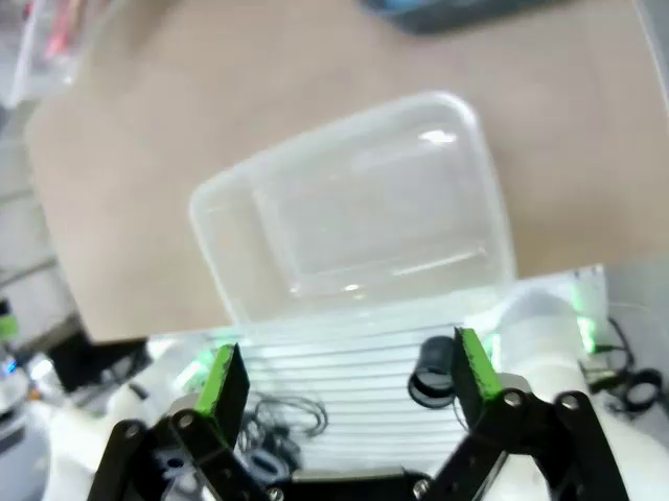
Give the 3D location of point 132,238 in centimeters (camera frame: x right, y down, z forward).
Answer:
(-37.4, -3.7, 63.6)

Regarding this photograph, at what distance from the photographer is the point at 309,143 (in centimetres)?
43.3

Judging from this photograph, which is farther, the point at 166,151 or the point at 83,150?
the point at 83,150

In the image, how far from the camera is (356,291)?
489 millimetres

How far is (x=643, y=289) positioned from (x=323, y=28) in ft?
4.248

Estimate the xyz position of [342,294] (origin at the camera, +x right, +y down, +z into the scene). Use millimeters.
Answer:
(10, 48, 499)

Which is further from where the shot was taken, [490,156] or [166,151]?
[166,151]

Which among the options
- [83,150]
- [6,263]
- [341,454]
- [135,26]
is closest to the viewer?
[135,26]

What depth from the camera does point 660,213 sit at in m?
0.309

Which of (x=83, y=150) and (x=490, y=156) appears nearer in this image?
(x=490, y=156)

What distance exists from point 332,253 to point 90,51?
2.005 ft

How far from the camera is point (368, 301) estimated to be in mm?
487

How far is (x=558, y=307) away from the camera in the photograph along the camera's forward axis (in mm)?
486

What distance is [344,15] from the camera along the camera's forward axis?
37.7 cm

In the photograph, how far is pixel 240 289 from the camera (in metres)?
0.477

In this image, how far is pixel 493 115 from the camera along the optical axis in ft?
1.171

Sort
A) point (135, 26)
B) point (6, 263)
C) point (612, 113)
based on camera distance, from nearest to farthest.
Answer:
1. point (612, 113)
2. point (135, 26)
3. point (6, 263)

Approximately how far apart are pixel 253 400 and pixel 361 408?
0.269 meters

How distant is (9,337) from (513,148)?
3.183m

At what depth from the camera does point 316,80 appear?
0.418 m

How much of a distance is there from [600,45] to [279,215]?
44.5 cm

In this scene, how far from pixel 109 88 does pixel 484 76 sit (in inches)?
23.93

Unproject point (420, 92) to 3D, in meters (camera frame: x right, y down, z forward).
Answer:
(0.094, -0.180, 0.379)
